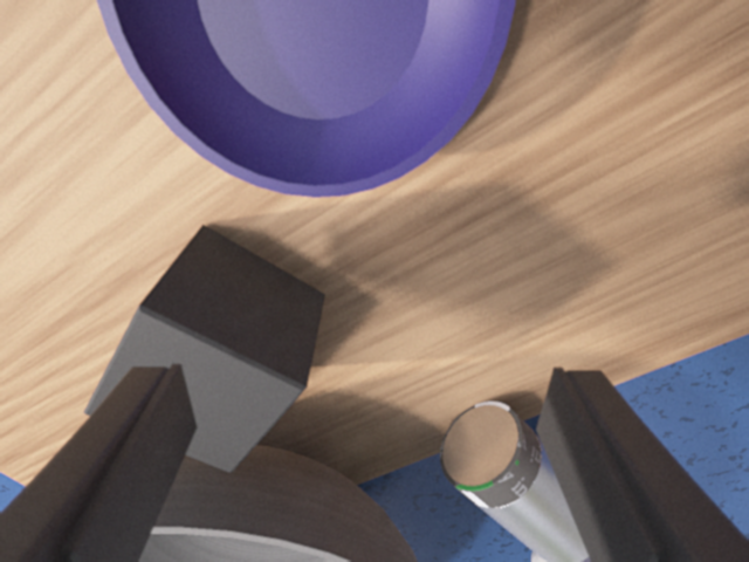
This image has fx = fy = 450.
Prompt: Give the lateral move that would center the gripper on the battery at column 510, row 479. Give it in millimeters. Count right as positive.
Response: +44

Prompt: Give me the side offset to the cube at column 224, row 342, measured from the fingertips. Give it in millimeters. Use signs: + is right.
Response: -33

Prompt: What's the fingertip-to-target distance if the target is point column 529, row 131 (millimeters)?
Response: 79

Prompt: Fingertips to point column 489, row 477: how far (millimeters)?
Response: 83

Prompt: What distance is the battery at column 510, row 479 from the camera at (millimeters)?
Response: 141

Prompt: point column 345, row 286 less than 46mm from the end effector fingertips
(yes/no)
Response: no

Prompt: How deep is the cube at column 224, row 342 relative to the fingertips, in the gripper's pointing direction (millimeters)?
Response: 22

